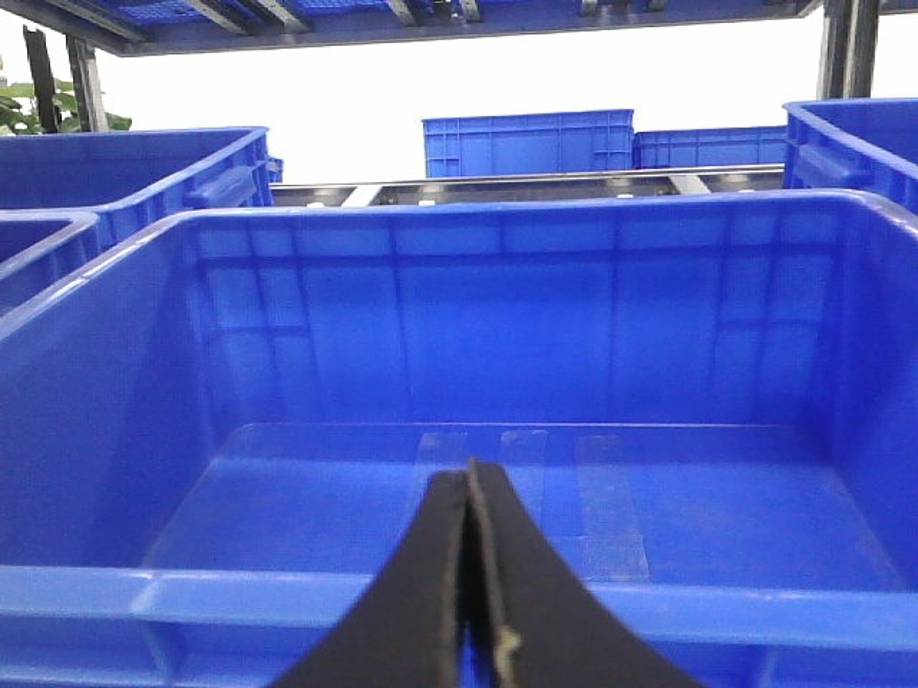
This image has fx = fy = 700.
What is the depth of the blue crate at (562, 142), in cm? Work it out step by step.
True size: about 41.8 cm
Edges: (426, 149), (631, 139)
Apparent size = sqrt((631 - 426)^2 + (149 - 139)^2) = 205 px
Distance from the camera = focal length * true size / apparent size = 700 * 41.8 / 205 = 142.7 cm
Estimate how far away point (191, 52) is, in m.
2.087
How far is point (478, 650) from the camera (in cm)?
9.7
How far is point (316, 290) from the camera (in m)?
0.468
